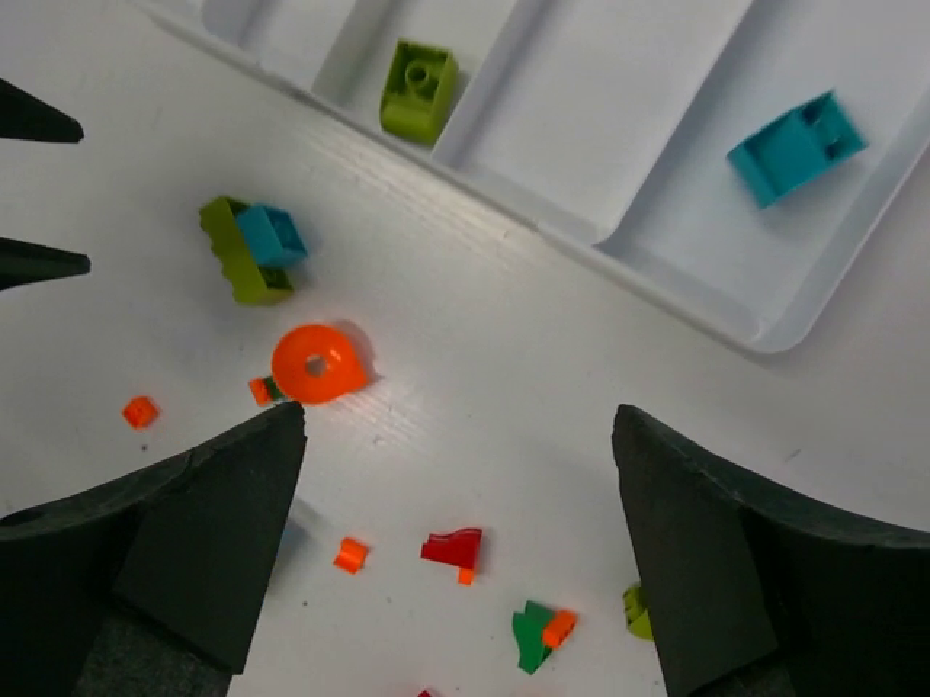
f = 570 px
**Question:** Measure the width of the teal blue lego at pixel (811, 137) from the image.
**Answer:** roughly 3.1cm

